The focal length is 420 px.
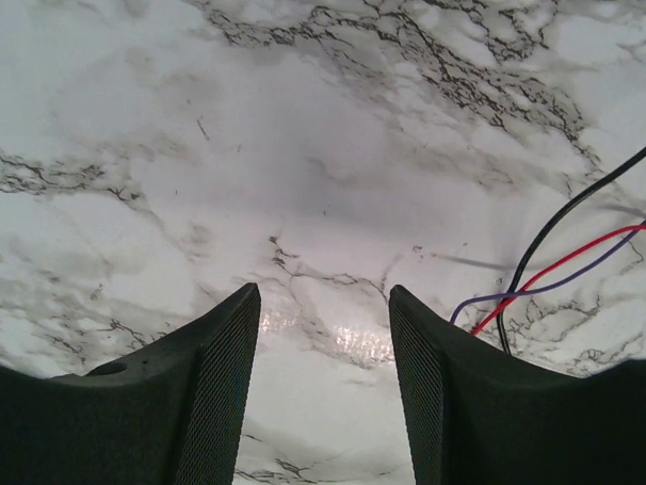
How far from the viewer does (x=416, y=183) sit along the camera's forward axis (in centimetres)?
17.4

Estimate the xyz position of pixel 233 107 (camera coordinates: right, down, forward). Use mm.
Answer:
(-37, -56, 173)

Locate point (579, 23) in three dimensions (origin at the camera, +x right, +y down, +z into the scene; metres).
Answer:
(0.096, -0.082, 0.153)

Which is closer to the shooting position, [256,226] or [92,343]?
[256,226]

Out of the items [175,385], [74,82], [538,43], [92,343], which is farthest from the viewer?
[92,343]

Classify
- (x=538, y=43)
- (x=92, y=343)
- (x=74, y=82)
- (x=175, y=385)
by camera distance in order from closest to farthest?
(x=175, y=385) → (x=538, y=43) → (x=74, y=82) → (x=92, y=343)

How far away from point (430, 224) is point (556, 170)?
0.06 meters

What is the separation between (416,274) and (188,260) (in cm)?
10.4

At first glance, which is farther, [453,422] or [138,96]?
[138,96]

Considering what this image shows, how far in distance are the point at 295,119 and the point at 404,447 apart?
12.6cm

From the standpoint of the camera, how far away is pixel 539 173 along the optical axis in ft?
0.55

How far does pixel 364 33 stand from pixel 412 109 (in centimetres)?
3.5

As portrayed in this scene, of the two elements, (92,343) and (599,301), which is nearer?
(599,301)

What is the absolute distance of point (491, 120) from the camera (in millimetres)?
165

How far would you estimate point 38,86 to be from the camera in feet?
0.58

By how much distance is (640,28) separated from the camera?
0.15 m

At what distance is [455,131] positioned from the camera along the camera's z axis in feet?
0.55

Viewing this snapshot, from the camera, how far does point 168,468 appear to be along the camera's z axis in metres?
0.07

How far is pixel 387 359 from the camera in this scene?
196mm

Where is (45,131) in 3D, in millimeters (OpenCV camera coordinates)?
(-122, -49, 183)

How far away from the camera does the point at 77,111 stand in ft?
0.59

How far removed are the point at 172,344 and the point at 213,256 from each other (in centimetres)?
10.3

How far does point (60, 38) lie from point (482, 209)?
0.621ft
